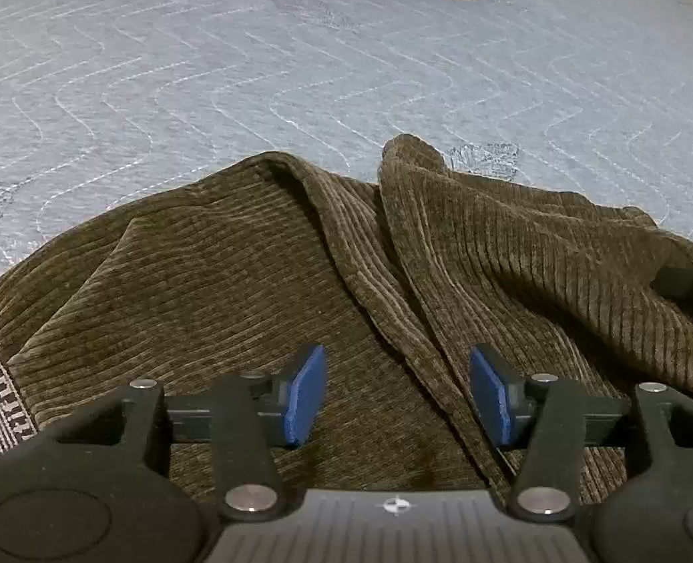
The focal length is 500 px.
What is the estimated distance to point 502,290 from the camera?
28.0 centimetres

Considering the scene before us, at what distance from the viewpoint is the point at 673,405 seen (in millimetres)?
84

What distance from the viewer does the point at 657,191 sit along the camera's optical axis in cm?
42.8

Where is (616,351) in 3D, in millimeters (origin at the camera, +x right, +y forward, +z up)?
(137, 228, -39)

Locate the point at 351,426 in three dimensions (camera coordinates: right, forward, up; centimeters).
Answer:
(0.1, 24.9, -7.5)

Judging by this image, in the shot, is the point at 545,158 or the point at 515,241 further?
the point at 545,158

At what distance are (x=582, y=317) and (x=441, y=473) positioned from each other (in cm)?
10.8

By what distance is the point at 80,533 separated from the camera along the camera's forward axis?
0.176ft

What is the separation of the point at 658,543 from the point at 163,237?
0.977 feet

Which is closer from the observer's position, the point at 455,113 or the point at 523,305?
the point at 523,305

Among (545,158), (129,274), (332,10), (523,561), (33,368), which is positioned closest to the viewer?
(523,561)

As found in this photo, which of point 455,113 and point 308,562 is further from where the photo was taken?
point 455,113

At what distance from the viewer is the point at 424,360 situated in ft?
0.88

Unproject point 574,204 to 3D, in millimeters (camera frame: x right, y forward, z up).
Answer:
(174, 351, 57)

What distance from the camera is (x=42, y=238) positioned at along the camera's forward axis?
1.001 feet

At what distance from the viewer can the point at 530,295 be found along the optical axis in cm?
26.6

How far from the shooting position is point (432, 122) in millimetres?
435

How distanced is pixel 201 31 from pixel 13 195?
281mm

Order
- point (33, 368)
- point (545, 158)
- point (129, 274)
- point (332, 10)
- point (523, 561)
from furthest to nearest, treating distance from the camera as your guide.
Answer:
point (332, 10), point (545, 158), point (129, 274), point (33, 368), point (523, 561)

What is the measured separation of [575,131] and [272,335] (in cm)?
38.4

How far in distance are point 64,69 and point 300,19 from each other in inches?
10.83

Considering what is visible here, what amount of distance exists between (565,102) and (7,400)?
573 mm

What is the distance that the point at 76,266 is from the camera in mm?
270
